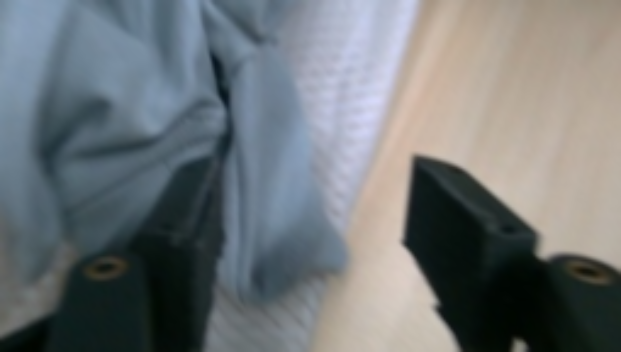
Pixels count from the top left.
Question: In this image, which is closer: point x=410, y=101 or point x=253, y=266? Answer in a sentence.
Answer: Point x=253, y=266 is closer.

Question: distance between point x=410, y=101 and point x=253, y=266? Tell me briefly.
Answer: Around 9.8 centimetres.

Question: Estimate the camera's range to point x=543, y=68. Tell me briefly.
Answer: Maybe 21.0 centimetres.

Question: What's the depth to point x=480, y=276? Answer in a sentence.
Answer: It's about 7.5 centimetres away.

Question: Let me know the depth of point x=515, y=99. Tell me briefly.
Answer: Looks like 20.0 centimetres.

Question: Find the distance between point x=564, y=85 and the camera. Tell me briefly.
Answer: Close to 20.8 centimetres.

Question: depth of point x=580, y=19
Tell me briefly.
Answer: Approximately 22.6 centimetres.

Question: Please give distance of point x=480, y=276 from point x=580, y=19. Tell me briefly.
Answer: Close to 20.6 centimetres.

